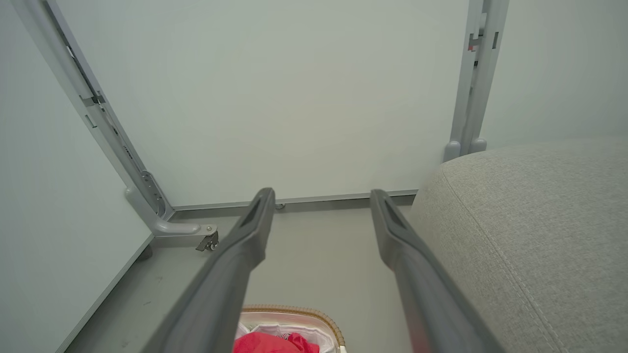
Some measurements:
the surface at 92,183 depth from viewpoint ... 23.1 inches
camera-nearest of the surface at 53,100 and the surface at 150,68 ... the surface at 53,100
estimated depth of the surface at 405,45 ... 21.7 inches
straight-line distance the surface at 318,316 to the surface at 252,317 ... 5.0 inches
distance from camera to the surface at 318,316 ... 15.9 inches
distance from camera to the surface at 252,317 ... 17.2 inches
